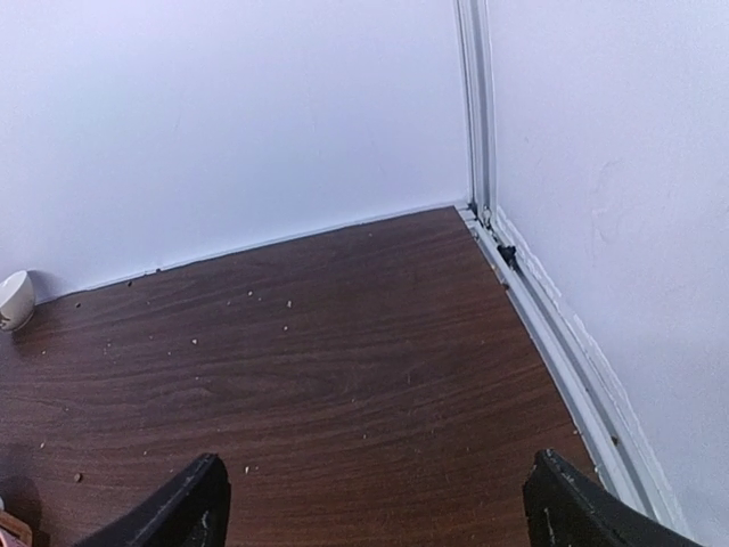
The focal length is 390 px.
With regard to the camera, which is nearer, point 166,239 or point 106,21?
point 106,21

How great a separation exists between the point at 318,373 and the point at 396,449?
10.3cm

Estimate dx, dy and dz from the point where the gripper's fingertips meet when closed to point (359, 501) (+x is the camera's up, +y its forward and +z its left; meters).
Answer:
(-0.102, 0.139, 0.009)

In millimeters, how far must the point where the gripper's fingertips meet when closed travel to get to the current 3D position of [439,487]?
172

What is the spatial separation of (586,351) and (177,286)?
485 mm

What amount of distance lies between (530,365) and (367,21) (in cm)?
40.8

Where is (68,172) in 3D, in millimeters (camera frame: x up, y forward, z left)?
(144, 435, 442)

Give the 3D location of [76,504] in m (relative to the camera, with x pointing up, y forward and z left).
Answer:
(-0.209, 0.232, 0.264)

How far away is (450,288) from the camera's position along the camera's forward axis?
1.263 ft

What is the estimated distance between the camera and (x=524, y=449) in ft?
0.783

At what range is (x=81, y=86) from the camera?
0.373 m

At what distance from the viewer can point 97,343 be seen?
40.6cm

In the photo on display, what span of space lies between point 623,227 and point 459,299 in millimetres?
172

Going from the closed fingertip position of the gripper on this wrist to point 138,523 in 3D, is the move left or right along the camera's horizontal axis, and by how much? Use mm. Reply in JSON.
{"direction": "left", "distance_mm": 48}

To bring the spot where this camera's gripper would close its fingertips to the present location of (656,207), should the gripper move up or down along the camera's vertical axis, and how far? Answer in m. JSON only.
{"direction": "up", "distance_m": 0.097}

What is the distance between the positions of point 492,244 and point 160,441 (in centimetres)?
40.6

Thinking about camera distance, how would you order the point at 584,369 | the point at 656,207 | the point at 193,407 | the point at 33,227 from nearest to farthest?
the point at 656,207 → the point at 584,369 → the point at 193,407 → the point at 33,227

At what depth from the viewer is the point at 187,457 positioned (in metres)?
0.271

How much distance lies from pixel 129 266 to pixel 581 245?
617mm

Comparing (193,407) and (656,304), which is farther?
(193,407)

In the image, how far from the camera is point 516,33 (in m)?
0.331

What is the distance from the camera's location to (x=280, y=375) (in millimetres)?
331

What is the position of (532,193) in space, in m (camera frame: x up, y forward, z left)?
(0.087, 0.404, -0.183)

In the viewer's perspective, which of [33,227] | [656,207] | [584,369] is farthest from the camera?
[33,227]

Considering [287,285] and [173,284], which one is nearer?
[287,285]

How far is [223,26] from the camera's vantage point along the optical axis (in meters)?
0.372

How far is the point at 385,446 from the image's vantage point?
10.35 inches
